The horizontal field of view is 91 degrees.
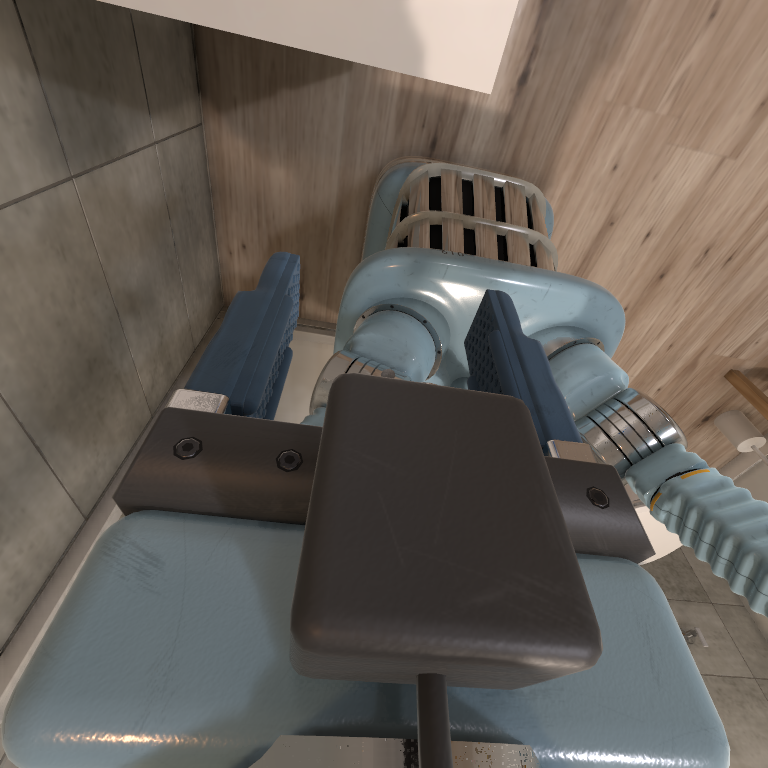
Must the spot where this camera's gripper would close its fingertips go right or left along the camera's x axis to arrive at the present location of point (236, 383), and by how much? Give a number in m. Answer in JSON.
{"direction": "left", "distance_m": 0.038}

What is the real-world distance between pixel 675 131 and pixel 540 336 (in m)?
0.71

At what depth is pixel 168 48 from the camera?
28.27 inches

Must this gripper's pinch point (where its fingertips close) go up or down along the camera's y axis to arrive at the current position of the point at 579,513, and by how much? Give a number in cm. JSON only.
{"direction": "down", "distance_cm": 5.8}

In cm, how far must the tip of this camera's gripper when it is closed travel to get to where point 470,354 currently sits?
4.0

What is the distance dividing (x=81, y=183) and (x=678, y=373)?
1755 mm

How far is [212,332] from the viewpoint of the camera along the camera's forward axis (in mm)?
1128

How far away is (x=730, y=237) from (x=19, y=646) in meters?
1.76

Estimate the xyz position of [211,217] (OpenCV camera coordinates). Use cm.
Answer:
(-47.1, -45.4, 103.2)

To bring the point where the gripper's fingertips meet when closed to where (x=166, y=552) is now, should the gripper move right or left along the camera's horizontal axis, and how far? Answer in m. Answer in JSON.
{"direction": "left", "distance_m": 0.033}

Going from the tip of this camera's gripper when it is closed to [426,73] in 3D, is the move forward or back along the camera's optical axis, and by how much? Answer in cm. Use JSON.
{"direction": "forward", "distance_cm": 2.3}

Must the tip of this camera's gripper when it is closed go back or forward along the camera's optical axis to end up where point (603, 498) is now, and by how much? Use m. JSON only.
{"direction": "back", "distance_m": 0.079}

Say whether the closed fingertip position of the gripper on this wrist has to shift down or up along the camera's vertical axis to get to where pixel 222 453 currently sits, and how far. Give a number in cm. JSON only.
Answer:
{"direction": "down", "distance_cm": 4.6}

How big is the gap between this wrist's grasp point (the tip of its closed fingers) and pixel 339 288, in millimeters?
1069

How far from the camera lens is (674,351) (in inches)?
52.03

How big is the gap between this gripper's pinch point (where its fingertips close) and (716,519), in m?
0.48

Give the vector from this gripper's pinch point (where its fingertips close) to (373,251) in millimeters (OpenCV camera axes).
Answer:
(-28, -294, 780)

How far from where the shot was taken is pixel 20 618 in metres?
0.56

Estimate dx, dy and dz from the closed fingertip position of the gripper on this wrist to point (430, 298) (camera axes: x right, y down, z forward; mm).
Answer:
(73, -105, 458)

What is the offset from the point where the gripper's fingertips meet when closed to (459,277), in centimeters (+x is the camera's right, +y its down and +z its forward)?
(11.6, -13.4, 43.9)
